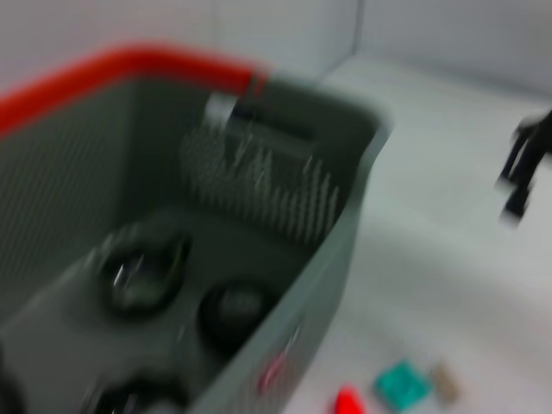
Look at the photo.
Prompt: Of the two, the surface at (247,114) and the surface at (366,106), which is closest to the camera? Answer in a sentence.
Response: From the camera's viewpoint, the closer of the surface at (247,114) and the surface at (366,106) is the surface at (366,106).

Prompt: Find the distance between the surface at (225,67) and the camera. [millimeters] Answer in a sentence.
Response: Seen from the camera, the surface at (225,67) lies at a depth of 446mm.

Prompt: Check whether the distance from the camera to the surface at (167,66) is below 280mm. Return a boolean.
Response: False

Prompt: What is the distance between the camera and the surface at (304,296) (millimeters)? Answer in a sentence.
Response: Measured from the camera, the surface at (304,296) is 291mm away.

Prompt: Which is nearer in depth, the surface at (490,68) or the surface at (68,64)? Answer in a sentence.
Response: Of the surface at (490,68) and the surface at (68,64), nearest the camera position is the surface at (68,64).

Prompt: Give the 3D distance separating the surface at (366,106) and the surface at (490,68). [millimeters] Answer in a sentence.
Response: Taking depth into account, the surface at (366,106) and the surface at (490,68) are 529mm apart.

